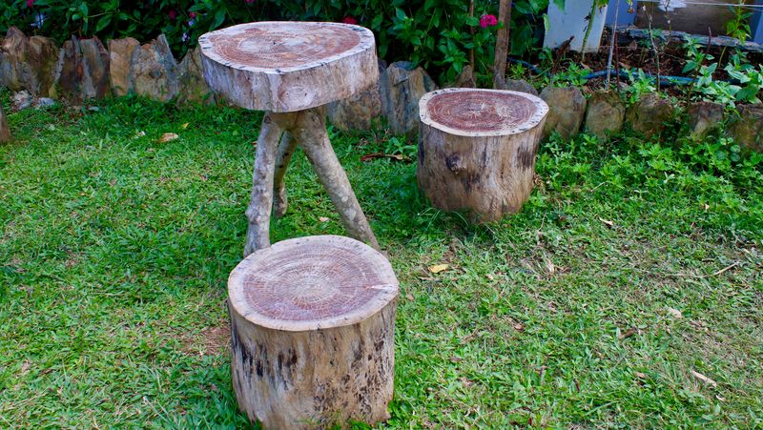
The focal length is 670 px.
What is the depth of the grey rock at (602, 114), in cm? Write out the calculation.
Endpoints: (603, 91), (603, 138)
Real size ≈ 29.7 cm
Size in pixels = 138 − 91 = 47 px
Depth = focal length × real size ÷ size in pixels = 670 × 29.7 ÷ 47 = 423.4 cm
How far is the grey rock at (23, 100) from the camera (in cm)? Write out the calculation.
Endpoints: (10, 98), (33, 98)
Real size ≈ 17.9 cm
Size in pixels = 33 − 10 = 23 px
Depth = focal length × real size ÷ size in pixels = 670 × 17.9 ÷ 23 = 521.4 cm
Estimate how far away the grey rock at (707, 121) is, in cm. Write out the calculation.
Endpoints: (700, 102), (700, 138)
Real size ≈ 22.1 cm
Size in pixels = 138 − 102 = 36 px
Depth = focal length × real size ÷ size in pixels = 670 × 22.1 ÷ 36 = 411.3 cm
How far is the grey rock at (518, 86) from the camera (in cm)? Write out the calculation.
Endpoints: (503, 85), (538, 92)
Real size ≈ 22.0 cm
Size in pixels = √((538 − 503)² + (92 − 85)²) = 36 px
Depth = focal length × real size ÷ size in pixels = 670 × 22.0 ÷ 36 = 409.4 cm
